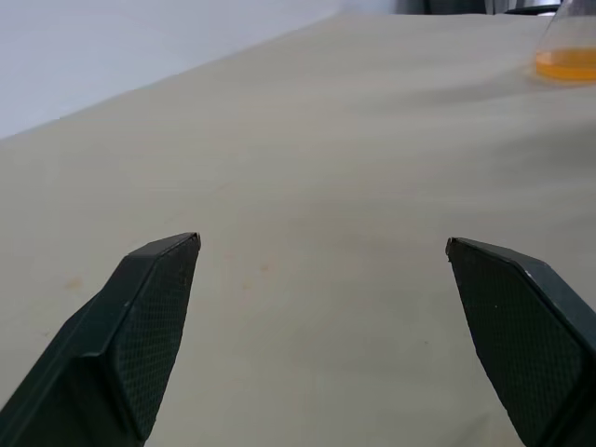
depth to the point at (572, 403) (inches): 2.3
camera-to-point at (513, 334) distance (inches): 2.8
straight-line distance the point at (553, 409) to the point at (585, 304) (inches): 0.7
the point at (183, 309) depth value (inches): 3.5
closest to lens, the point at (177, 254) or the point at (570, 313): point at (570, 313)
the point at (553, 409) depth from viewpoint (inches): 2.4
